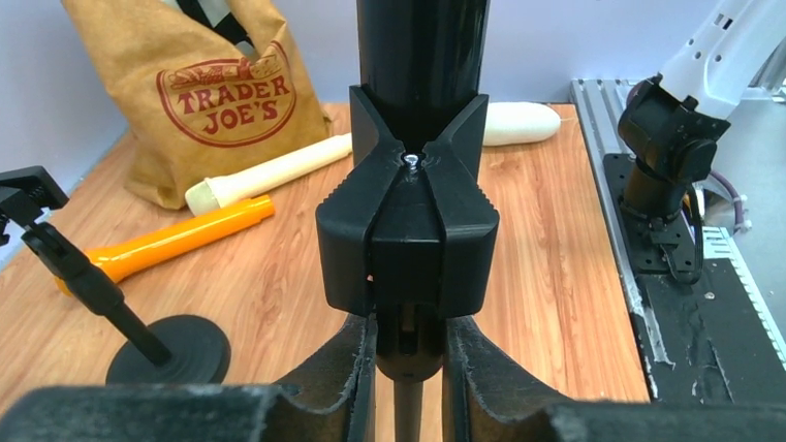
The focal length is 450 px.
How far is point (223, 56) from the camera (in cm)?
52.9
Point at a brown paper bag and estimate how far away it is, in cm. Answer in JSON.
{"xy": [219, 108], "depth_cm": 51.9}
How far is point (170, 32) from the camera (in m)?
0.509
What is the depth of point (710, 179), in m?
0.550
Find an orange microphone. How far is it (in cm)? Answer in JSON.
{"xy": [128, 257], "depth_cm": 48.0}
